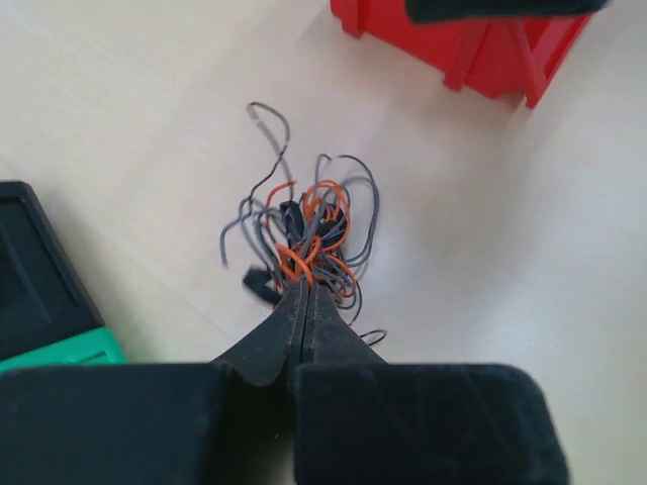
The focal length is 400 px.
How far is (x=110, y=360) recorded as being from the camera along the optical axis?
0.232 metres

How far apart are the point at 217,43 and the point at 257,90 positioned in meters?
0.055

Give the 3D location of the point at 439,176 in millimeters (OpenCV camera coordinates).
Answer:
(79, -50, 277)

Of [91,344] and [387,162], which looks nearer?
[91,344]

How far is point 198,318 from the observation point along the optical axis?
26.7 centimetres

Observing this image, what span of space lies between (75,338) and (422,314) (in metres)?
0.211

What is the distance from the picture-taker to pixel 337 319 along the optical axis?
105 millimetres

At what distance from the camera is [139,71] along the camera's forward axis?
1.028 ft

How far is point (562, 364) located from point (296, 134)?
0.772 feet

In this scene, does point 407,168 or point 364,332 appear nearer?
point 364,332

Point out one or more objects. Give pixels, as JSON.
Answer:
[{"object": "cables", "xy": [308, 227]}]

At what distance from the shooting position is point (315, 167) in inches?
11.22

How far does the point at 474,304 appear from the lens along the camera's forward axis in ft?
0.842

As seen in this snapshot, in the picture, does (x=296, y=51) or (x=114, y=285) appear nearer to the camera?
(x=114, y=285)

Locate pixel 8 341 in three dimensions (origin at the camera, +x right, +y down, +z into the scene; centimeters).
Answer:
(-16.9, 4.9, 20.8)

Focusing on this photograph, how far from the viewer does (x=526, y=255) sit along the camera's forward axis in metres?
0.261

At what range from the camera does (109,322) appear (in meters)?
0.270

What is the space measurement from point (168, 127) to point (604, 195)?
31.7 cm
